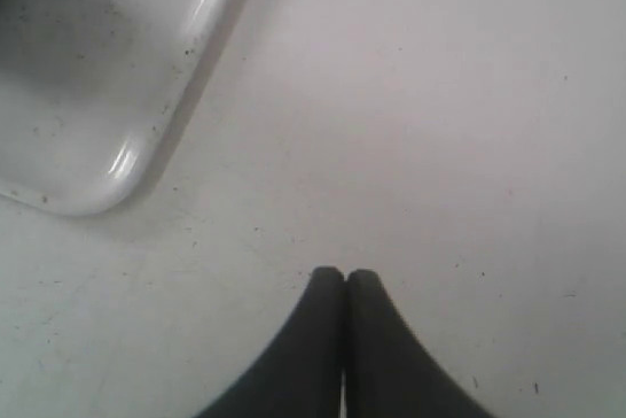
Looking down the gripper's axis, the fingertips are behind the tray at column 118, row 162 by 167 millimetres.
To center on the tray at column 118, row 162, the arm must translate left.
